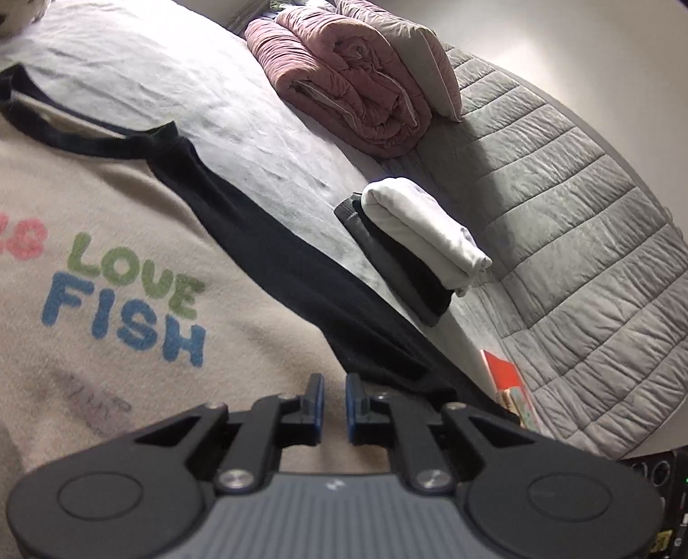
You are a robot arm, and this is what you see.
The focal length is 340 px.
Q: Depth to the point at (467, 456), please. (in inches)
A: 3in.
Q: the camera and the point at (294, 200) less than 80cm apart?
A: Yes.
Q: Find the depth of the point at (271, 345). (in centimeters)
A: 18cm.
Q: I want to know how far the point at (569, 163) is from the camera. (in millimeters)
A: 792mm.
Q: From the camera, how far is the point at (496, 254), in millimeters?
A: 808mm.
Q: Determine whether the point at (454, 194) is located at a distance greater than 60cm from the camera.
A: Yes.
